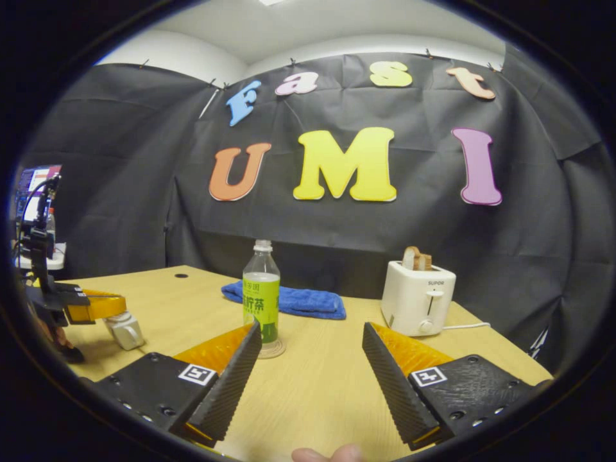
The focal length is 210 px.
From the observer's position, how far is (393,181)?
609mm

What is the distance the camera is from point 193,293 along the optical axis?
0.561 metres

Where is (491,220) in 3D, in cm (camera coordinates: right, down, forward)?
(57.2, -4.4, 45.1)

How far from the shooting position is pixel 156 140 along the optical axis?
939mm

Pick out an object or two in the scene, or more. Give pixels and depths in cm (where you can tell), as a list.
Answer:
- bottle [262,296]: 30.0 cm
- little teapot [126,329]

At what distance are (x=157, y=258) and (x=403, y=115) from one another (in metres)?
1.514

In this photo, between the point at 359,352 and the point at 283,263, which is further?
the point at 283,263

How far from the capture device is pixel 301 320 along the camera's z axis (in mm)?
473

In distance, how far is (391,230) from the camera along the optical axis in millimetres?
598

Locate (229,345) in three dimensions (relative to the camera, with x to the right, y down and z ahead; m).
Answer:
(-0.049, 0.078, 0.101)

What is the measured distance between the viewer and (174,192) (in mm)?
1077

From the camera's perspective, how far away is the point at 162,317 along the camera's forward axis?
1.180ft

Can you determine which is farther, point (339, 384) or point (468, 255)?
point (468, 255)

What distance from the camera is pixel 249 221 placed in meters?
0.806

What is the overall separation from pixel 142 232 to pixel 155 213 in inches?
6.16

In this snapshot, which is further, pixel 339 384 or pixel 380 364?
pixel 339 384

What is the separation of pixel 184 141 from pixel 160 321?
1.325m

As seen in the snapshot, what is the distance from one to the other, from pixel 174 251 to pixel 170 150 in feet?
2.459
